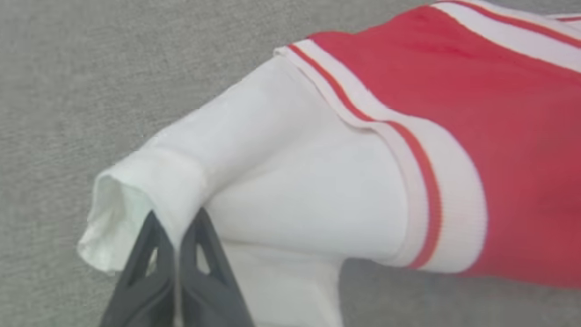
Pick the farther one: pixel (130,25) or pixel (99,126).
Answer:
Pixel (130,25).
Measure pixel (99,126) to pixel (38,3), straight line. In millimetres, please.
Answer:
Around 91 mm.
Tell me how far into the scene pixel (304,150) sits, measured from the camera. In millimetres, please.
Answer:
Around 130 mm.
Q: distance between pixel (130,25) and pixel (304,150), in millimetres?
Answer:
Around 133 mm.
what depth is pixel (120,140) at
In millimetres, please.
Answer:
Around 176 mm.
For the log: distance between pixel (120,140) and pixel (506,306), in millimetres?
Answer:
Around 165 mm.
